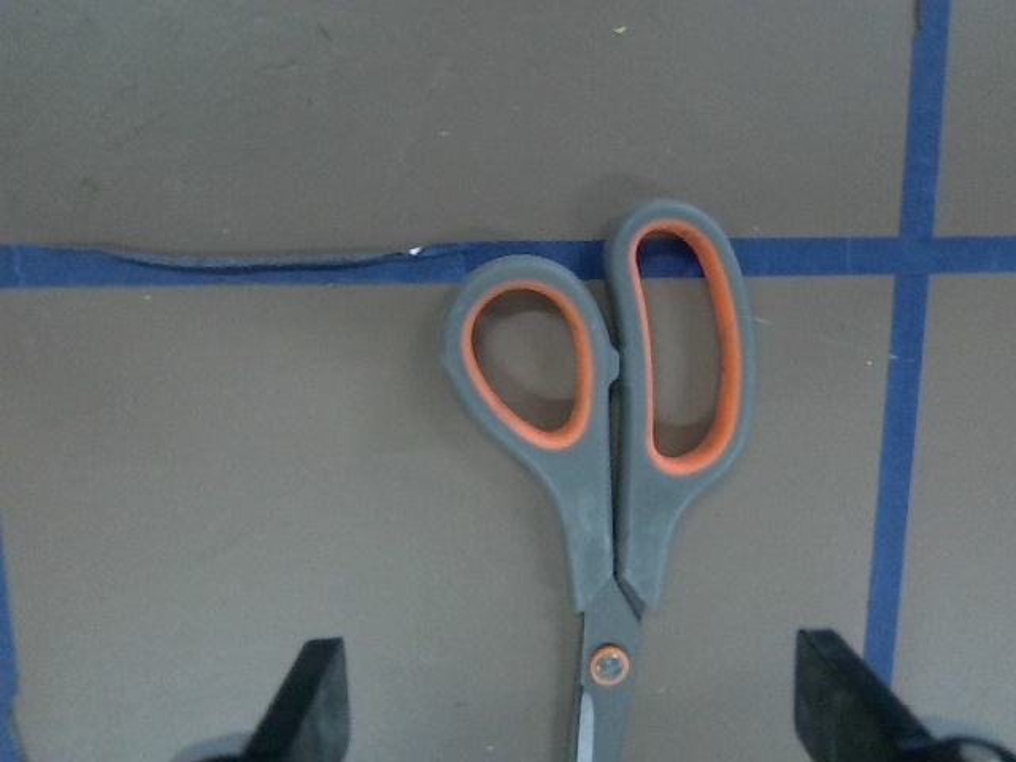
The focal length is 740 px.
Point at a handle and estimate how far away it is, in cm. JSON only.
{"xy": [661, 483], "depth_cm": 18.9}
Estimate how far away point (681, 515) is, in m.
0.194
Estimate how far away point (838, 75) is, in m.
0.186
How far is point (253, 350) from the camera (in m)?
0.179
